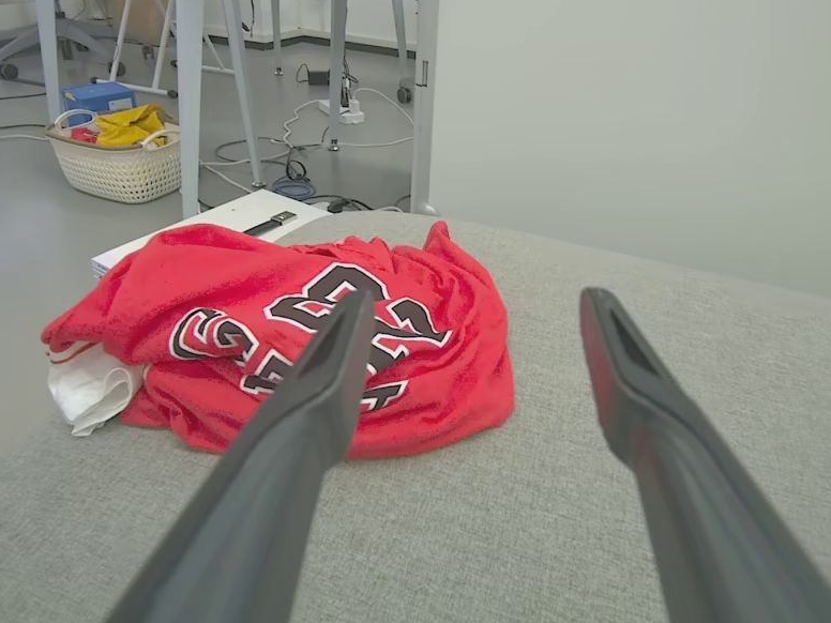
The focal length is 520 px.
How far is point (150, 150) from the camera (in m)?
1.212
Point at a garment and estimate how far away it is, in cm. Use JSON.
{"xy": [206, 308], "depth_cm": 27.0}
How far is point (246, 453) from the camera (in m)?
0.069
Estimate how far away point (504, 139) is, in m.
0.722
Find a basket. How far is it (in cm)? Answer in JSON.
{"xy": [130, 175], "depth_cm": 120.6}
